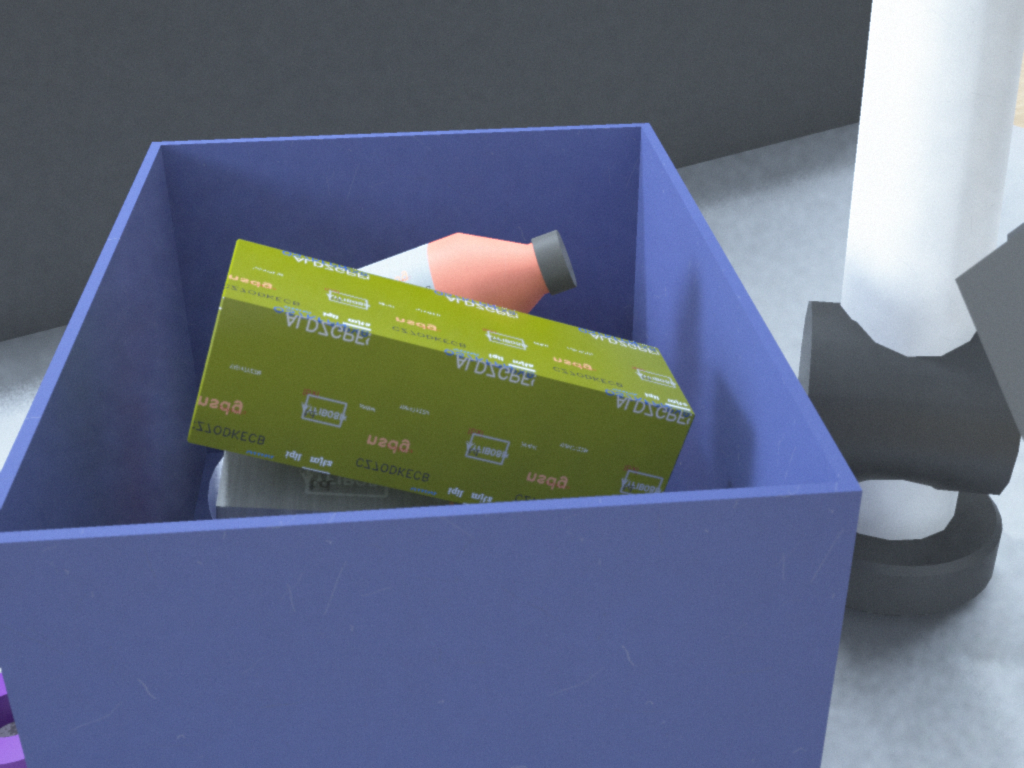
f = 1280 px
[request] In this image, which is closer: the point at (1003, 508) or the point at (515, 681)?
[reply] the point at (515, 681)
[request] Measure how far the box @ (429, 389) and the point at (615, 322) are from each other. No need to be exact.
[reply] 34 centimeters
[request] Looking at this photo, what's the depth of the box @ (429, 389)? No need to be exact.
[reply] 53 centimeters
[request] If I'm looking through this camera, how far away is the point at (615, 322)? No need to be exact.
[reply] 85 centimeters
